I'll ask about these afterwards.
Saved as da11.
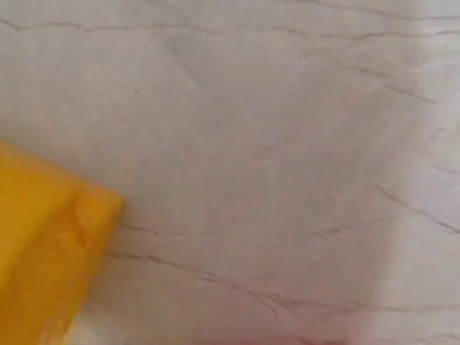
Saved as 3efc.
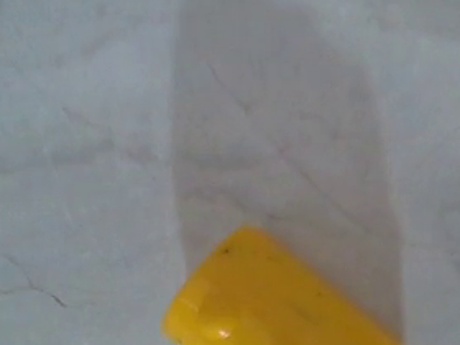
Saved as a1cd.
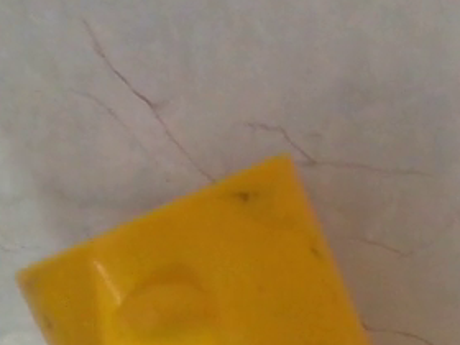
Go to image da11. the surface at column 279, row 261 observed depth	9.7 cm.
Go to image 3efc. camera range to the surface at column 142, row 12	17.9 cm.
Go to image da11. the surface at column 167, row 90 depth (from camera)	9.7 cm.
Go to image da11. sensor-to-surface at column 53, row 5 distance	9.8 cm.
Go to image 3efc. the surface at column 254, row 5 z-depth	17.0 cm.
